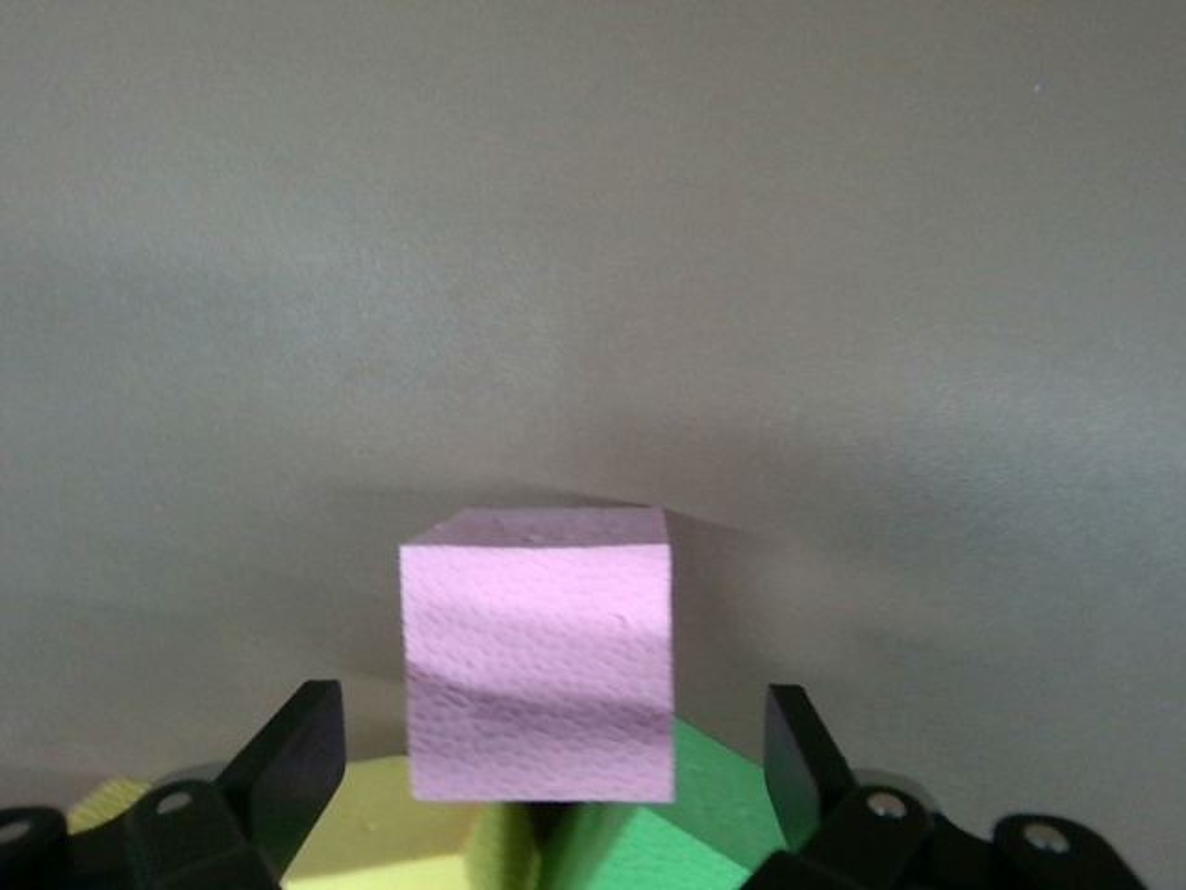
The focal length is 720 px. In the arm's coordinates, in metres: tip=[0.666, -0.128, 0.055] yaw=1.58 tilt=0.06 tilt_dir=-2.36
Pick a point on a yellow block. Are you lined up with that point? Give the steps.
Yellow block: pixel (377, 839)
Where the gripper would land: (553, 724)
Error right in the image ≈ -0.048 m
Error up in the image ≈ -0.037 m
Image right, in the arm's axes = (cos(yaw), sin(yaw)) = (cos(1.58), sin(1.58)) = (-0.009, 1.000)
Image up, in the arm's axes = (-sin(yaw), cos(yaw)) = (-1.000, -0.009)
Move = error right × image right + error up × image up = -0.048 × (-0.009, 1.000) + (-0.037) × (-1.000, -0.009) = (0.037, -0.048) m
Target = tip + move = (0.666, -0.128) + (0.037, -0.048) = (0.703, -0.176) m
Distance to move = √(0.037² + (-0.048)²) = 0.061 m
Lined up (within 0.02 m)? 0.061 ≥ 0.02, so no
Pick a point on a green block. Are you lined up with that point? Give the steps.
Green block: pixel (701, 842)
Where the gripper would land: (553, 724)
Error right in the image ≈ 0.033 m
Error up in the image ≈ -0.028 m
Image right, in the arm's axes = (cos(yaw), sin(yaw)) = (cos(1.58), sin(1.58)) = (-0.009, 1.000)
Image up, in the arm's axes = (-sin(yaw), cos(yaw)) = (-1.000, -0.009)
Move = error right × image right + error up × image up = 0.033 × (-0.009, 1.000) + (-0.028) × (-1.000, -0.009) = (0.028, 0.033) m
Target = tip + move = (0.666, -0.128) + (0.028, 0.033) = (0.694, -0.095) m
Distance to move = √(0.028² + 0.033²) = 0.043 m
Lined up (within 0.02 m)? 0.043 ≥ 0.02, so no
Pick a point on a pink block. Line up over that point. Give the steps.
Pink block: pixel (538, 610)
Where the gripper would land: (553, 724)
Error right in the image ≈ -0.003 m
Error up in the image ≈ 0.027 m
Image right, in the arm's axes = (cos(yaw), sin(yaw)) = (cos(1.58), sin(1.58)) = (-0.009, 1.000)
Image up, in the arm's axes = (-sin(yaw), cos(yaw)) = (-1.000, -0.009)
Move = error right × image right + error up × image up = -0.003 × (-0.009, 1.000) + 0.027 × (-1.000, -0.009) = (-0.027, -0.003) m
Target = tip + move = (0.666, -0.128) + (-0.027, -0.003) = (0.639, -0.131) m
Distance to move = √((-0.027)² + (-0.003)²) = 0.027 m
Lined up before the move (within 0.02 m)? 0.027 ≥ 0.02, so no
